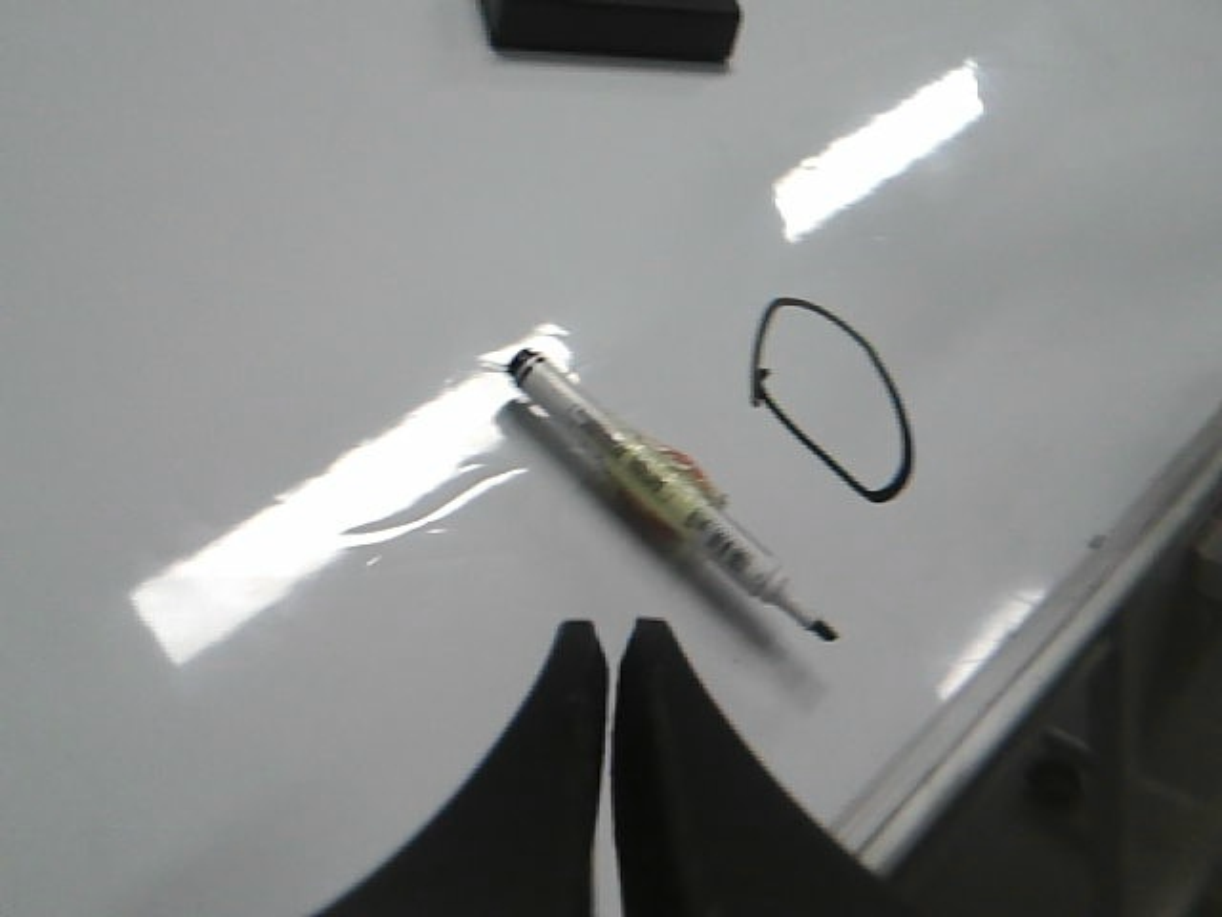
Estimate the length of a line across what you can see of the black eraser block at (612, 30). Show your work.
Real span: about 12.0 cm
Edges: (489, 30), (736, 30)
Span in pixels = 736 - 489 = 247 px
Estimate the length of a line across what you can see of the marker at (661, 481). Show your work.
Real span: about 11.4 cm
Edges: (512, 360), (786, 583)
Span in pixels = sqrt((786 - 512)^2 + (583 - 360)^2) = 353 px
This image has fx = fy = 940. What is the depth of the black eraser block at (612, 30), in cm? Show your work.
Depth = focal length * real span / span in pixels = 940 * 12.0 / 247 = 45.7 cm
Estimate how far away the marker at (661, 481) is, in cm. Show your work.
Depth = focal length * real span / span in pixels = 940 * 11.4 / 353 = 30.4 cm
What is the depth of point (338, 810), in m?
0.24
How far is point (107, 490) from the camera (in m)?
0.28
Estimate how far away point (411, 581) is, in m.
0.28
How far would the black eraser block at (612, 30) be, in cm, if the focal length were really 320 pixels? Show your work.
Depth = focal length * real span / span in pixels = 320 * 12.0 / 247 = 15.5 cm
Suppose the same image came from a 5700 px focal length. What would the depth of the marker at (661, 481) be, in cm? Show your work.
Depth = focal length * real span / span in pixels = 5700 * 11.4 / 353 = 184.1 cm
